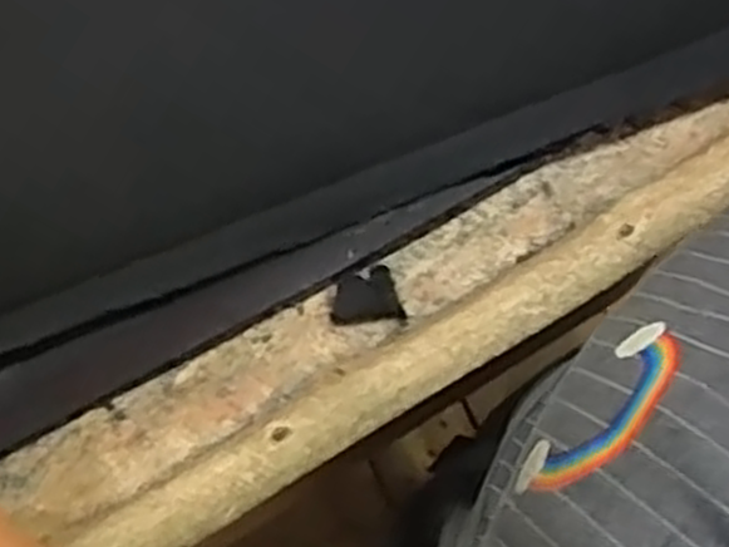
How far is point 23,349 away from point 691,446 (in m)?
0.380

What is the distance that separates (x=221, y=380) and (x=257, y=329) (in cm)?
3.3

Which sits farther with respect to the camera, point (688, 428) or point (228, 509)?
point (228, 509)

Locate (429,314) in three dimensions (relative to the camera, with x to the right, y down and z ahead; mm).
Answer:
(34, 21, 526)

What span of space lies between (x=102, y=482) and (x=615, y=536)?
313 millimetres

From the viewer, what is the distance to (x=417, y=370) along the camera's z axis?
0.480 meters

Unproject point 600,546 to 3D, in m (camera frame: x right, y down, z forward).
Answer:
(0.059, 0.069, 0.250)

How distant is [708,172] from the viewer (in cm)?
52.4

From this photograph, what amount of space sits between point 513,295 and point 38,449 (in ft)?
0.822

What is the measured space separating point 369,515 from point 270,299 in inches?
36.93

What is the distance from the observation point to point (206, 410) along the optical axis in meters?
0.509

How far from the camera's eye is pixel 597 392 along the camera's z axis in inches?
11.49

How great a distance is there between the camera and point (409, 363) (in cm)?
48.3

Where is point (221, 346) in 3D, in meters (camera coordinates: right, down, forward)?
(-0.074, 0.038, 0.520)

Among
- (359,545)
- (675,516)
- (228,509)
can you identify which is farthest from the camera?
(359,545)

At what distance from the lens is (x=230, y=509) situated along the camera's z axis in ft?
1.496

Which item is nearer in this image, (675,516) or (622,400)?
(675,516)

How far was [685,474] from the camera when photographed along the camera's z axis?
24.6 cm

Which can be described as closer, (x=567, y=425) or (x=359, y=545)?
(x=567, y=425)

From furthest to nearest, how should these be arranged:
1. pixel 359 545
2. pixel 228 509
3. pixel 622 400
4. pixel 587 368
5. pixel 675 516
pixel 359 545, pixel 228 509, pixel 587 368, pixel 622 400, pixel 675 516

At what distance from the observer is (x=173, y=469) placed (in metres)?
0.496

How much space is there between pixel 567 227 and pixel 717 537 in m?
0.328

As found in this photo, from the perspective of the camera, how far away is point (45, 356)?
522 millimetres
